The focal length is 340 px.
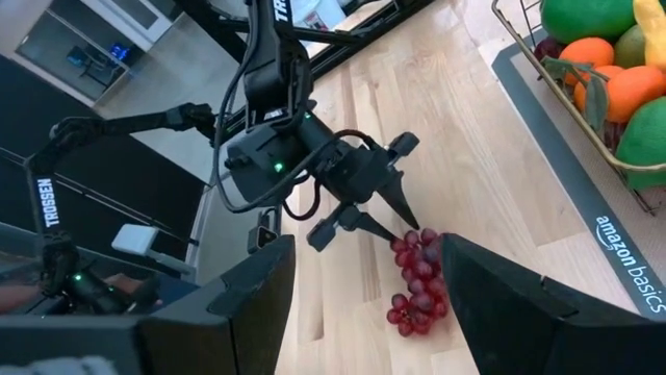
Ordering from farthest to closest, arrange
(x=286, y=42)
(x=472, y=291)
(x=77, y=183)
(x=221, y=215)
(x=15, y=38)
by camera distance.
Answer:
(x=15, y=38)
(x=221, y=215)
(x=77, y=183)
(x=286, y=42)
(x=472, y=291)

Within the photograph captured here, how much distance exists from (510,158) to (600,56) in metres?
0.139

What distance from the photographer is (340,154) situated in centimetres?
38.4

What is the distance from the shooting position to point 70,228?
6.010ft

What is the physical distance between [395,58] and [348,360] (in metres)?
0.545

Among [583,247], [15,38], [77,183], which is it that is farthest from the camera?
[15,38]

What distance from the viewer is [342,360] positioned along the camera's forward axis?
418 mm

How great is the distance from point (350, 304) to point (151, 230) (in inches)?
36.99

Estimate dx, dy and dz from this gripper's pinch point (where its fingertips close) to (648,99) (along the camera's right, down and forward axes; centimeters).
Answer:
(23.2, -8.8, 14.8)

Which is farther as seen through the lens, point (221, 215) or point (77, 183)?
point (221, 215)

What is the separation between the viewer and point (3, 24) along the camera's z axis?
14.153 feet

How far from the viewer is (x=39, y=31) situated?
14.863ft

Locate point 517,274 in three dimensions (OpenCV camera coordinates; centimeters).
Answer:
(4.1, 1.9, 7.5)

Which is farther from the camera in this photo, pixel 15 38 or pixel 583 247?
pixel 15 38

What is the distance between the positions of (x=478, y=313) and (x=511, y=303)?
15 mm

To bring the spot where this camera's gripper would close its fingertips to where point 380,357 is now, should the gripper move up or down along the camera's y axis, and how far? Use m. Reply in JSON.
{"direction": "down", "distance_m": 0.178}

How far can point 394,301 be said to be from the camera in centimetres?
38.7

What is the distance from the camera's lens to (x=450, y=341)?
354mm

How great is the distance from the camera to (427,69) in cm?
59.4

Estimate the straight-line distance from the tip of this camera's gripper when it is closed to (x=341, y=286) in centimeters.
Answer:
38.3

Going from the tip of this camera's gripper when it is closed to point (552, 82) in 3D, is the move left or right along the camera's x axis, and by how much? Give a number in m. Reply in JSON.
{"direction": "right", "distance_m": 0.182}

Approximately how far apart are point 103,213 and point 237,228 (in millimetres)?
796

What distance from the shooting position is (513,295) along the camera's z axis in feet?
0.223

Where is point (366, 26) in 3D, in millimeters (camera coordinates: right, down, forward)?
(74, -372, 766)

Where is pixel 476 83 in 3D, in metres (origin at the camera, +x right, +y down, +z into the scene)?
(0.215, -0.161, 0.509)

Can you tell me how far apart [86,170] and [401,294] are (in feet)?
7.498
